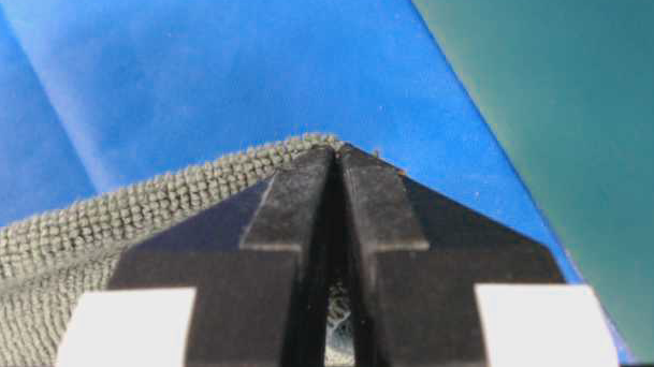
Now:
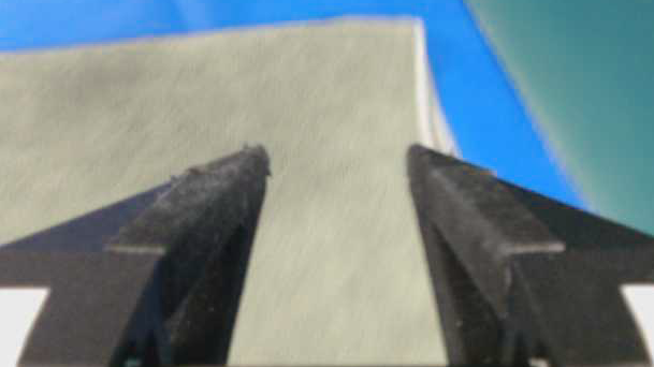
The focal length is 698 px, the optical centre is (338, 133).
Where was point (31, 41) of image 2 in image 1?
out of view
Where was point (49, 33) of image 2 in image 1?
out of view
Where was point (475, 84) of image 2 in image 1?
[429, 159]
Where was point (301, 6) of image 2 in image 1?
[188, 87]
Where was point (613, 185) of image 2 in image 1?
[617, 279]
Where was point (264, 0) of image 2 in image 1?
[138, 85]
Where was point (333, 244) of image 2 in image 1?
out of view
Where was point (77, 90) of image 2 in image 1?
out of view
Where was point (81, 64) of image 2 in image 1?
out of view
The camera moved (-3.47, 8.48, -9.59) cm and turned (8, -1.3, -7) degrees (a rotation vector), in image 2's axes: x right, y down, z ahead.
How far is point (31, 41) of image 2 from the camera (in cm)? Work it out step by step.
In image 1: out of view, so can't triangulate
Depth by eye ≈ 35.8 cm
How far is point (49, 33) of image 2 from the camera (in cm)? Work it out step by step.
In image 1: out of view, so can't triangulate
Depth by eye ≈ 36.2 cm
